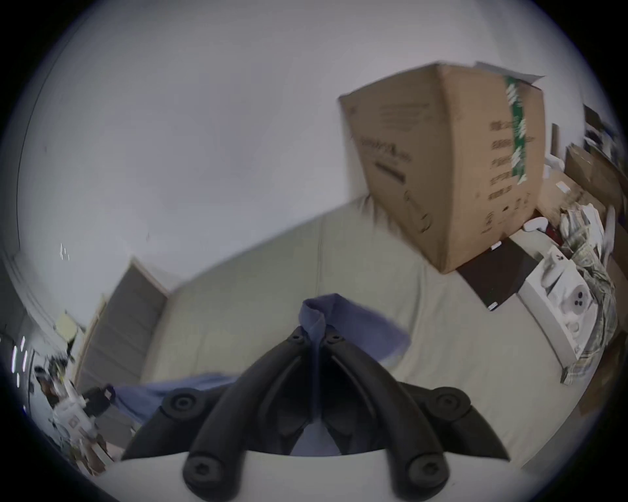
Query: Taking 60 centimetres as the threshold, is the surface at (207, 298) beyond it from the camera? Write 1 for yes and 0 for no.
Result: 1
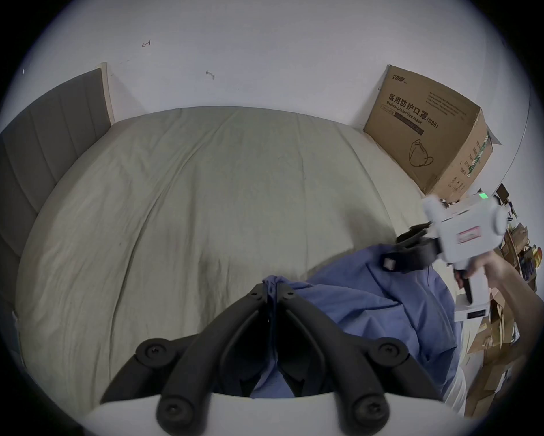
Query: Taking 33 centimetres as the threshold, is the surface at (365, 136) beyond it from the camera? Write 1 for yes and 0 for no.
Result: 1
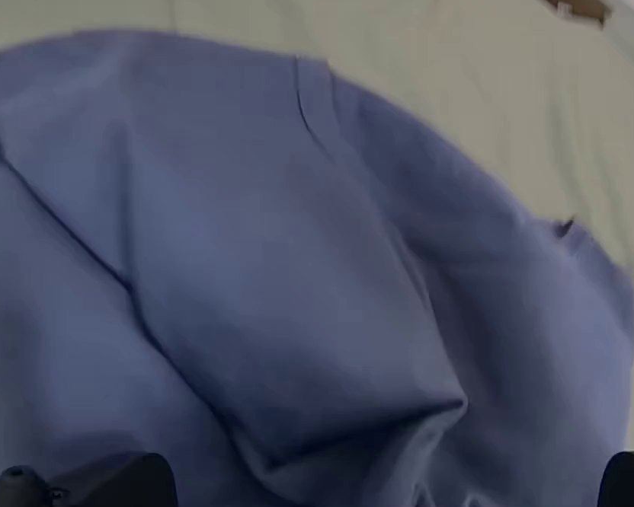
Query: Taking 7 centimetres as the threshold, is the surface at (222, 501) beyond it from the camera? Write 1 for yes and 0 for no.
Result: 1
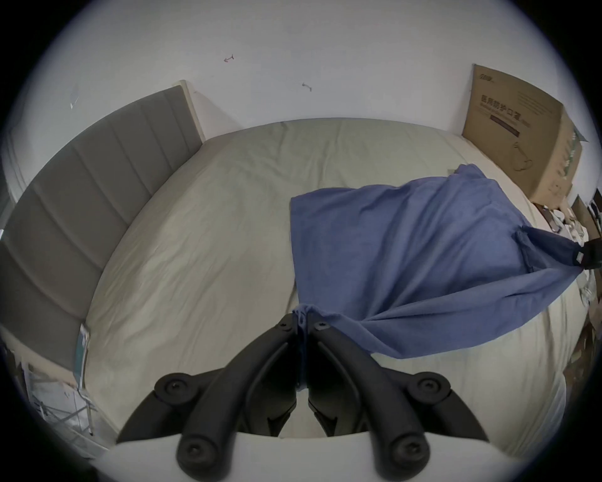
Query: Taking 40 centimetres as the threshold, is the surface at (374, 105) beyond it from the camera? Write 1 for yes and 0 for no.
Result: 1
